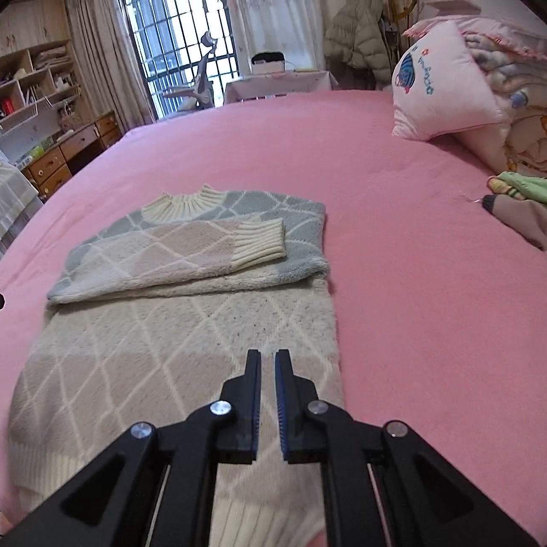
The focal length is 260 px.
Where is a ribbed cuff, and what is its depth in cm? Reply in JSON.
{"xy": [260, 242], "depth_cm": 31.3}
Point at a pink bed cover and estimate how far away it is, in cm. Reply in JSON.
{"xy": [466, 338], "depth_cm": 20.9}
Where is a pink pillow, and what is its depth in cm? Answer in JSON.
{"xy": [435, 103], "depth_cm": 41.1}
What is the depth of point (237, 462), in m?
0.066
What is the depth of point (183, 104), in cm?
161.9
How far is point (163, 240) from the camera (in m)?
0.352
